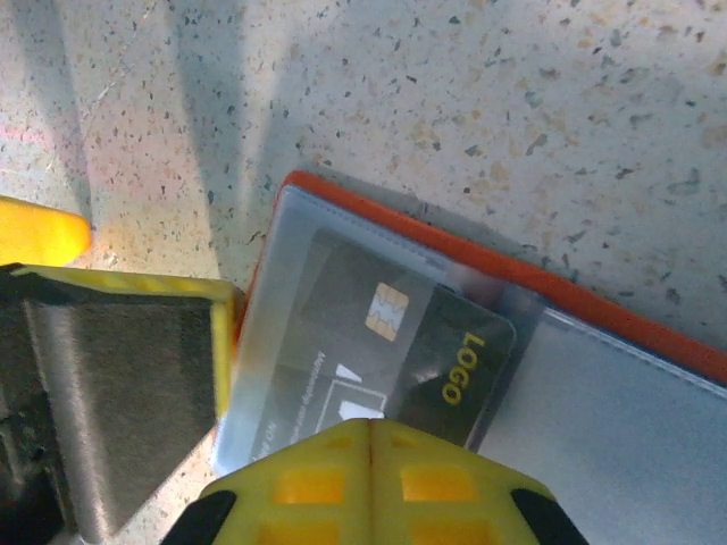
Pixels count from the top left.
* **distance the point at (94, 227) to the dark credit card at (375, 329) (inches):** 6.1
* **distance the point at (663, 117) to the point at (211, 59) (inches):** 5.1
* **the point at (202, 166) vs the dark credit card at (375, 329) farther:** point at (202, 166)
